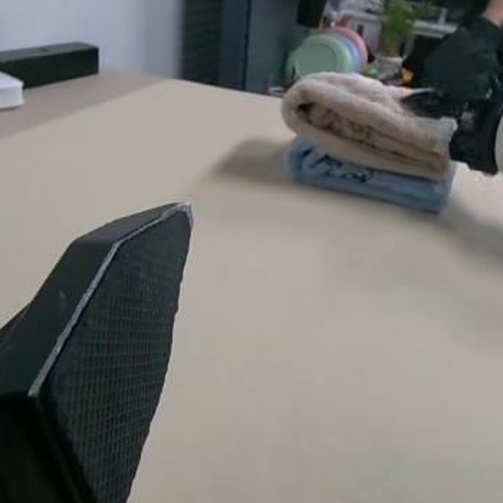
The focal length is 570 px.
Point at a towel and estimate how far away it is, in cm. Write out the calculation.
Pixel: (351, 114)
Edge pixels: (285, 97), (447, 146)
Apparent span = sqrt((447 - 285)**2 + (146 - 97)**2) = 169 px
True span ~ 14.2 cm
Depth = focal length * true span / apparent span = 570 * 14.2 / 169 = 47.9 cm
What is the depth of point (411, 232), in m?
0.45
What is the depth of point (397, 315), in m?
0.33
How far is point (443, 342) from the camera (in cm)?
30.8
